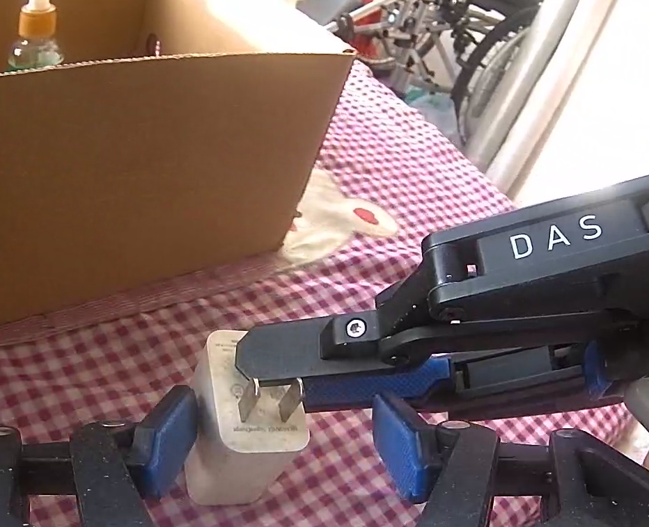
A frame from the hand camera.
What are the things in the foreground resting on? A checked cloth
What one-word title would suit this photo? Gripper
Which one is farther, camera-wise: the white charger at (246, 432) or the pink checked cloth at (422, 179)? The pink checked cloth
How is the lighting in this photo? Bright, with some glare
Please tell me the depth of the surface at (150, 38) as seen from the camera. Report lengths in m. About 0.314 m
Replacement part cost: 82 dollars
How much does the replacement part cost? 82 dollars
